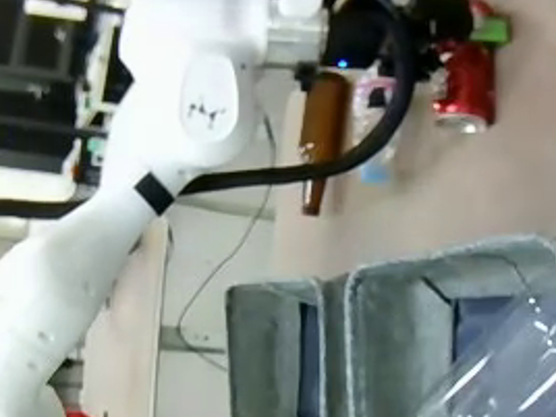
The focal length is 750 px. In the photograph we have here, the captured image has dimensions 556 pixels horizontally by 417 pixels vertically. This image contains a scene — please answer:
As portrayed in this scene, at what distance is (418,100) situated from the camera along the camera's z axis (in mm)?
849

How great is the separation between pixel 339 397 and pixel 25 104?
5.47 m

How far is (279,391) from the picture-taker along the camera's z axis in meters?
1.01

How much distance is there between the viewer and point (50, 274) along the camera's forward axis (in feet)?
1.91

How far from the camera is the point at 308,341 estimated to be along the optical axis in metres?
1.01

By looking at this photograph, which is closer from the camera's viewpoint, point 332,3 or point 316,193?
point 332,3

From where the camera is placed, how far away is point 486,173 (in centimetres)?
71.1

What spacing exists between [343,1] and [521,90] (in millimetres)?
183

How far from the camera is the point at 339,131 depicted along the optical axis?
100.5cm

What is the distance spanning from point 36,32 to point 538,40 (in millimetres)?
5781

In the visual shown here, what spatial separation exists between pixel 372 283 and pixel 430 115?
23.3 cm

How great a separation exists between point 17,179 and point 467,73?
5.34m

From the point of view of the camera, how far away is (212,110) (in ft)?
2.07

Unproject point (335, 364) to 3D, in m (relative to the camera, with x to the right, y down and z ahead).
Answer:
(0.058, 0.157, 0.756)

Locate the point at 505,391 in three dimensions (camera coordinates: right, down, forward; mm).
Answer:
(196, 154, 619)

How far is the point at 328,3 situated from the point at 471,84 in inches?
6.08

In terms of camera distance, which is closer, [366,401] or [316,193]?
[366,401]

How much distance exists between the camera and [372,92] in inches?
33.64

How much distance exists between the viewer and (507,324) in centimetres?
63.4

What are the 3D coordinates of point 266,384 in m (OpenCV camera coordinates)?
(-0.016, 0.237, 1.004)
